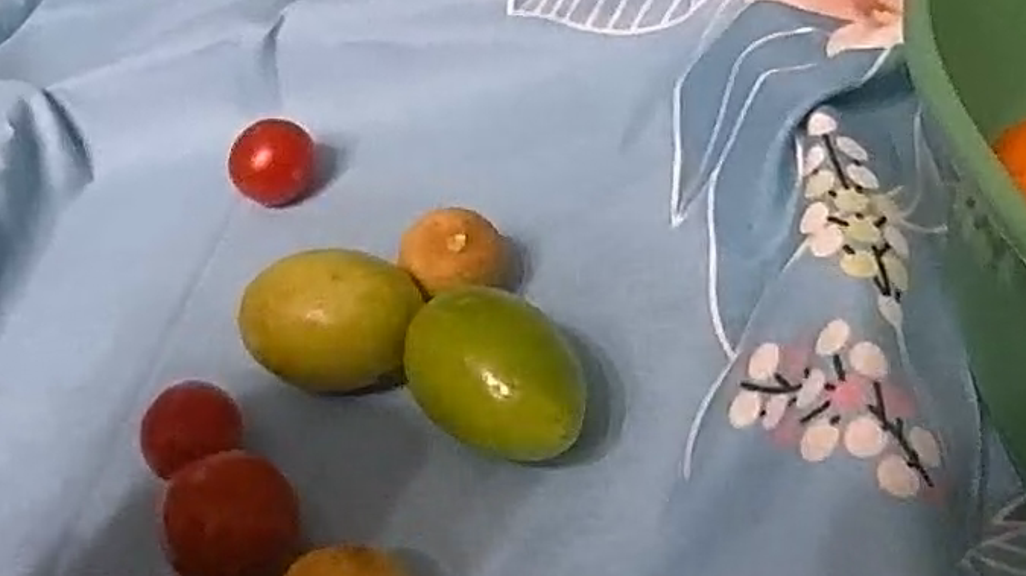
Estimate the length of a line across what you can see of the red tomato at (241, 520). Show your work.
Real size ≈ 2.9 cm
Endpoints: (161, 520), (298, 520)
Size in the image = 298 − 161 = 137 px
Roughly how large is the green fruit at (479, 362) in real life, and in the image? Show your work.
Real size ≈ 4.1 cm
Endpoints: (416, 320), (580, 430)
Size in the image = √((580 − 416)² + (430 − 320)²) = 197 px
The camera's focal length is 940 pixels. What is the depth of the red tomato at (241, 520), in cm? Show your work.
Distance = focal length × real size ÷ size in the image = 940 × 2.9 ÷ 137 = 19.9 cm
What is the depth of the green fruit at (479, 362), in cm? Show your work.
Distance = focal length × real size ÷ size in the image = 940 × 4.1 ÷ 197 = 19.6 cm
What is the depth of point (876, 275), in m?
0.156
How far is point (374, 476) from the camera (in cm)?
20.9
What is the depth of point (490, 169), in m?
0.263
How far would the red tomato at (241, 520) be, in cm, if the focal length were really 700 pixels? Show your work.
Distance = focal length × real size ÷ size in the image = 700 × 2.9 ÷ 137 = 14.8 cm
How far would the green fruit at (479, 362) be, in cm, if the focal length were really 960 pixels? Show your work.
Distance = focal length × real size ÷ size in the image = 960 × 4.1 ÷ 197 = 20.0 cm
